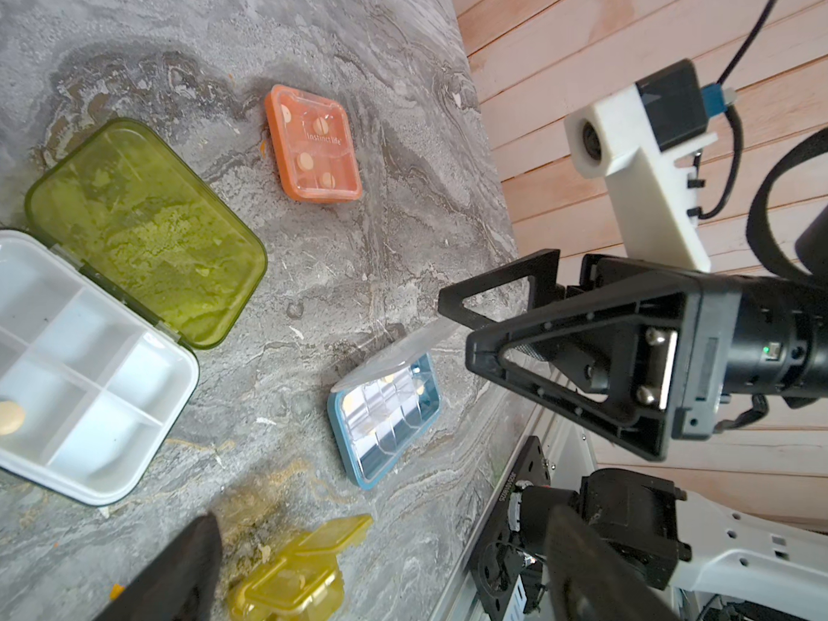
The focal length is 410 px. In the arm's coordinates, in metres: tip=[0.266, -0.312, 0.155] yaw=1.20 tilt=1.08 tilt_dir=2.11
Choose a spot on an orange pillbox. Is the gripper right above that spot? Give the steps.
Orange pillbox: pixel (306, 117)
Where the gripper would land: (147, 483)
Gap right in the image ≈ 0.053 m
Gap up in the image ≈ 0.205 m
Image right, in the arm's axes = (cos(yaw), sin(yaw)) = (cos(1.20), sin(1.20)) = (0.362, 0.932)
Image up, in the arm's axes = (-sin(yaw), cos(yaw)) = (-0.932, 0.362)
Move = gap right * image right + gap up * image up = 0.053 * (0.362, 0.932) + 0.205 * (-0.932, 0.362) = (-0.172, 0.124) m
New position = tip + move = (0.266, -0.312) + (-0.172, 0.124) = (0.094, -0.188) m
Length of the move = sqrt((-0.172)^2 + 0.124^2) = 0.212 m
Lined up (within 0.02 m)? 0.212 >= 0.02, so no
